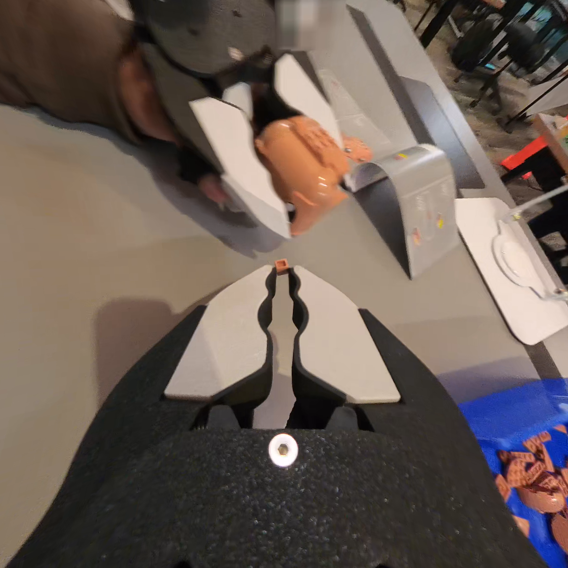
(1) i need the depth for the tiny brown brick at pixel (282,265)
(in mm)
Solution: 144
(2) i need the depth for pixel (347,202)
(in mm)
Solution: 289
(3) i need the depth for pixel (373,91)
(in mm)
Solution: 398
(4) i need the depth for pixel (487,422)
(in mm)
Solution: 156
